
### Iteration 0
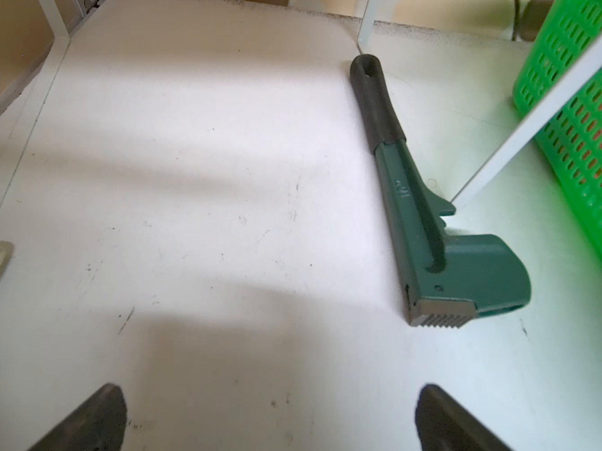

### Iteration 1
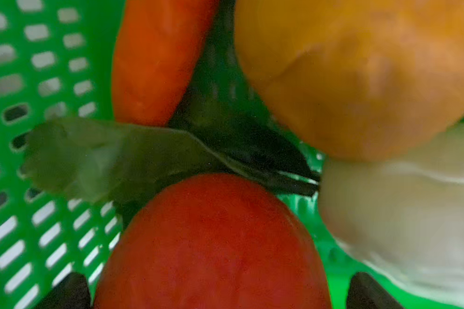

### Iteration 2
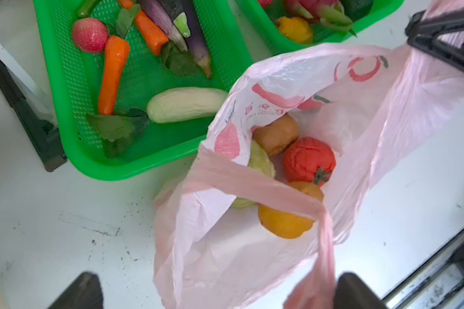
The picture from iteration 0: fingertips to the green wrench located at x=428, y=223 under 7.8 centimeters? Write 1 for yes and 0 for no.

0

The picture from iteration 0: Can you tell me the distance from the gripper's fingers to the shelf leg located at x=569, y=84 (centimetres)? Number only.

16.5

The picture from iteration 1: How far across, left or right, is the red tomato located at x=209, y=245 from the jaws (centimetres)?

0.2 to the left

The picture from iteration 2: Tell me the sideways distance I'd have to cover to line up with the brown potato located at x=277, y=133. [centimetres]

8.6 to the right

